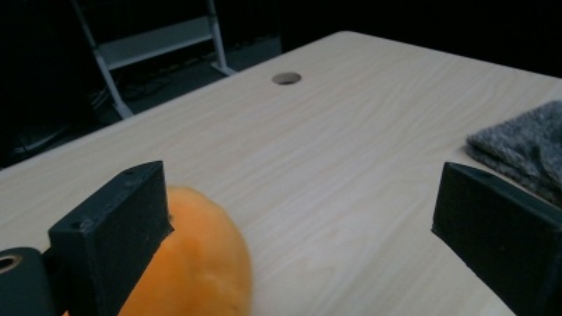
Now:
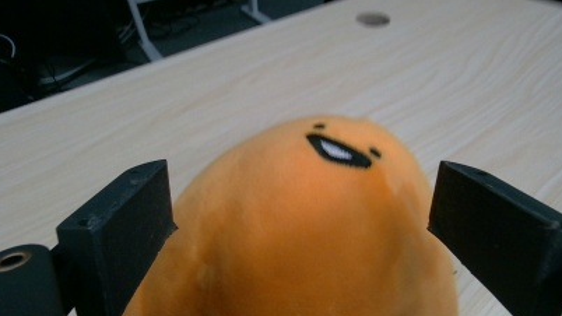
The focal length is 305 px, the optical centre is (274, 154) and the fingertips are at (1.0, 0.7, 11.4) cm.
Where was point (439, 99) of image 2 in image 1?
[327, 148]
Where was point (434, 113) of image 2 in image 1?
[319, 161]
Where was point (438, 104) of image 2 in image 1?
[325, 152]
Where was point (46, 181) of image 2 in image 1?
out of view
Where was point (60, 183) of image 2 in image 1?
out of view
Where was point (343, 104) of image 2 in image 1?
[244, 159]
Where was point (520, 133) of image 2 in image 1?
[388, 172]
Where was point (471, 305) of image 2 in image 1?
out of view
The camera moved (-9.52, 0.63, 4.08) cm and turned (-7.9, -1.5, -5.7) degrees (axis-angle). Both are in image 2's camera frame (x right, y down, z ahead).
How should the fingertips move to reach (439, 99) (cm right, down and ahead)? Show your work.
In image 1: (327, 148)
Lens distortion: small
With the camera's turn undone = (327, 148) rotated by (7.9, 1.5, 5.7) degrees = (338, 111)
Disparity in x = 338 - 439 = -101 px
Pixels from centre = 338 - 274 = 64 px
Depth = (focal length · move right - pixels from centre · move ahead) / disparity = (305 · (-9.52) - 64 · 4.08) / (-101) = (-2903.6 - 261.12) / (-101) = -3164.72 / (-101) = 31.3 cm
Right of the camera ≈ 17.2 cm
Down from the camera ≈ -5.6 cm
From the fingertips = (right, down, depth) - fingertips = (17.2, -5.6, 31.3) - (1.0, 0.7, 11.4) = (16.2, -6.3, 19.9) cm
Between the fingers? no
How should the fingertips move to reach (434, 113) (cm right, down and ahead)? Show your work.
In image 1: (319, 161)
Lens distortion: small
With the camera's turn undone = (319, 161) rotated by (7.9, 1.5, 5.7) degrees = (329, 124)
Disparity in x = 329 - 434 = -105 px
Pixels from centre = 329 - 274 = 55 px
Depth = (focal length · move right - pixels from centre · move ahead) / disparity = (305 · (-9.52) - 55 · 4.08) / (-105) = (-2903.6 - 224.4) / (-105) = -3128 / (-105) = 29.8 cm
Right of the camera ≈ 15.8 cm
Down from the camera ≈ -3.9 cm
From the fingertips = (right, down, depth) - fingertips = (15.8, -3.9, 29.8) - (1.0, 0.7, 11.4) = (14.8, -4.6, 18.4) cm
Between the fingers? no
